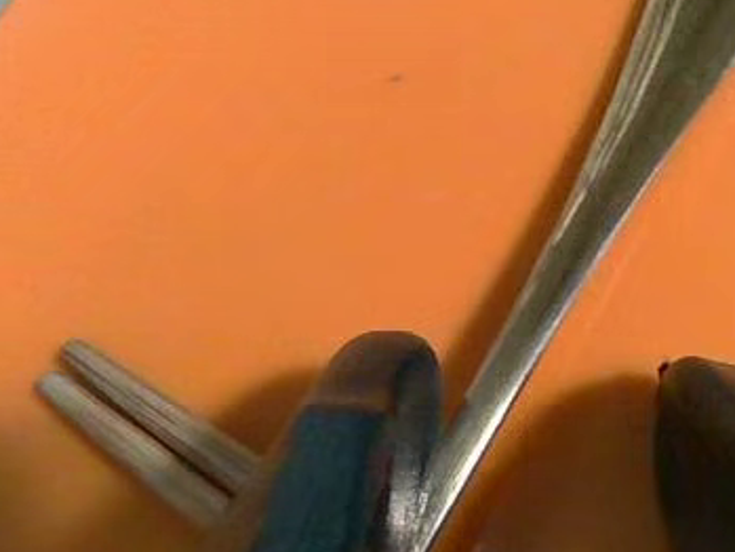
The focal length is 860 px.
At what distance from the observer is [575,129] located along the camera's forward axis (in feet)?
0.391

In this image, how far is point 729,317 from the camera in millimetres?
102

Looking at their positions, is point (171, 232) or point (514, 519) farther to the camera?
point (171, 232)

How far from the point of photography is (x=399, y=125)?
128 millimetres

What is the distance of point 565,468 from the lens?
100 mm

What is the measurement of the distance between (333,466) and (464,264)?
51mm

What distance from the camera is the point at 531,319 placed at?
0.108m

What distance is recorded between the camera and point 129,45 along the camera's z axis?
5.80 inches

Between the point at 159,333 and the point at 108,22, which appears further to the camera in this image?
the point at 108,22

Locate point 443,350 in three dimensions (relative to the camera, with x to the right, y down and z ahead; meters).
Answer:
(0.010, 0.010, 0.112)

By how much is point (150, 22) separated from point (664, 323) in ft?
0.322

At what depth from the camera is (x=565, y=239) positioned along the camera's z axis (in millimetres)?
112

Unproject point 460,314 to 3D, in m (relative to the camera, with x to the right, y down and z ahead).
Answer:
(0.013, 0.005, 0.113)

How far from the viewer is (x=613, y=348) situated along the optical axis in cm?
10.5

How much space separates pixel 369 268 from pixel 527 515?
40 millimetres

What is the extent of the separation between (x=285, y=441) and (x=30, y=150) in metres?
0.088

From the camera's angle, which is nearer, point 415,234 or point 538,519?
point 538,519

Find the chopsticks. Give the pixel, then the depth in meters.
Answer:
[148, 418], 0.118 meters
